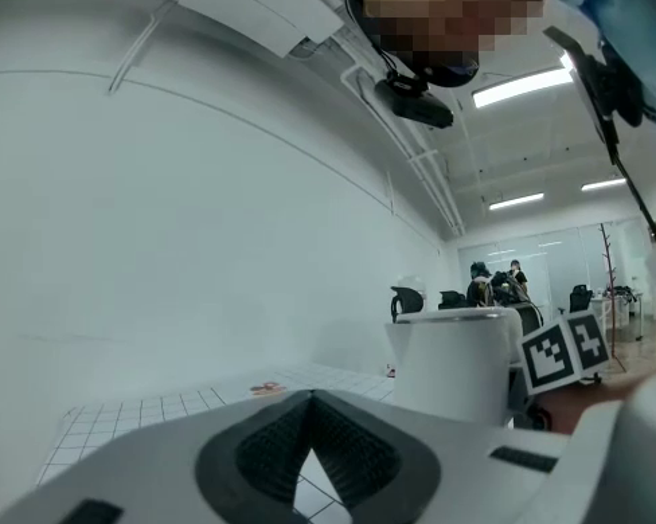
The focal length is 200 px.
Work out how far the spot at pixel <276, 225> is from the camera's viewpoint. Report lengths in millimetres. approximately 1002 millimetres
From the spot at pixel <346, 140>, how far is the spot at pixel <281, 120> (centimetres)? approximately 78.9 centimetres
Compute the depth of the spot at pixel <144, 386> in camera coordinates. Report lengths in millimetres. approximately 420 millimetres
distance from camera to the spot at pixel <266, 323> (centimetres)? approximately 84.8 centimetres
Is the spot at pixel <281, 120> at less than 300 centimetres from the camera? yes
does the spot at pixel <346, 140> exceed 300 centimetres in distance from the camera no
